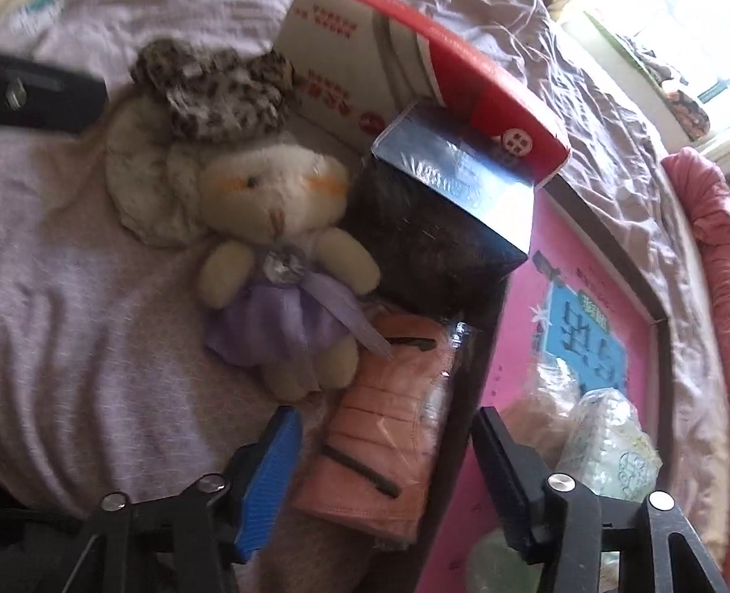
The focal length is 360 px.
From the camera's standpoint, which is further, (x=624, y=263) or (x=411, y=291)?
(x=624, y=263)

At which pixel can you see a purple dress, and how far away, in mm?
[284,255], 123 mm

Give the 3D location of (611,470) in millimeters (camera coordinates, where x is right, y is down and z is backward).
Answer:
(82, 58, -88)

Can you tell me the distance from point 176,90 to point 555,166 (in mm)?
188

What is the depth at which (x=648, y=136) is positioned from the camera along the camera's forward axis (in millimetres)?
576

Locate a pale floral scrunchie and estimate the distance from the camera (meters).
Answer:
(138, 180), 0.131 meters

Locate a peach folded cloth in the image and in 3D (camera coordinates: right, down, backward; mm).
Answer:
[386,415], at (7, 43, -124)

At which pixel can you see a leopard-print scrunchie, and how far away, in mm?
(213, 90), 125 mm

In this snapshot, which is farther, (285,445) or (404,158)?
(404,158)

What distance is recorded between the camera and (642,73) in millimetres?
1672

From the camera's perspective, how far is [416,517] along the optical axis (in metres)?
0.10

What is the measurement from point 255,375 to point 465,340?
0.292ft

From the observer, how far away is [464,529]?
129mm

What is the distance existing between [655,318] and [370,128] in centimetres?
32.6

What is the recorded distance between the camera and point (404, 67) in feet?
0.51

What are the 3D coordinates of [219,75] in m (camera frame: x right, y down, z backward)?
(-0.064, -0.096, -0.124)

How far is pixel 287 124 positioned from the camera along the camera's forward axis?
0.19 meters

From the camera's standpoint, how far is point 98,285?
110 mm

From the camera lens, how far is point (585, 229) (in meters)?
0.26

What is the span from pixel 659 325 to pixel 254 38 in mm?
445

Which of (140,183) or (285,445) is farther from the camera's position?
(140,183)
